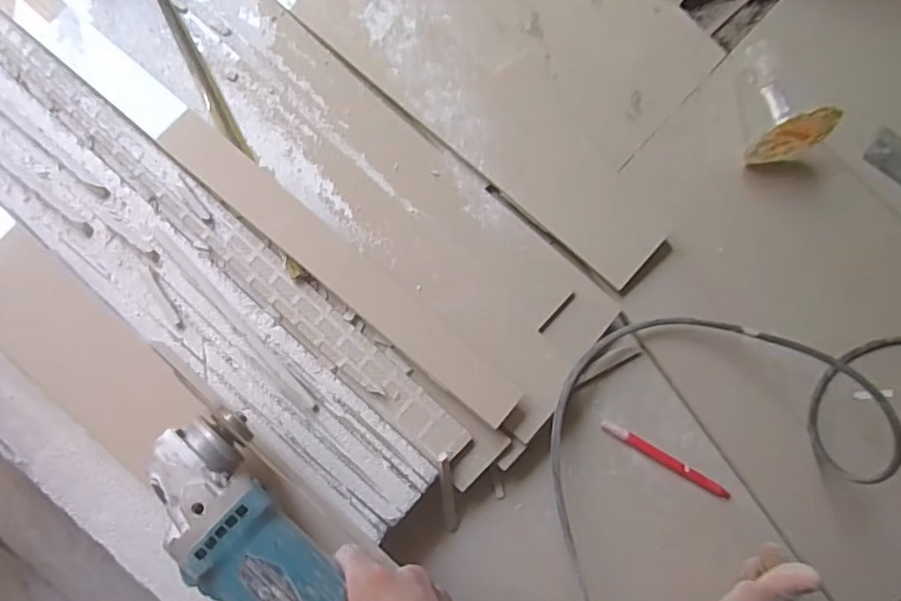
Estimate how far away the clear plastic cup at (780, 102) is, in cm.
54.3
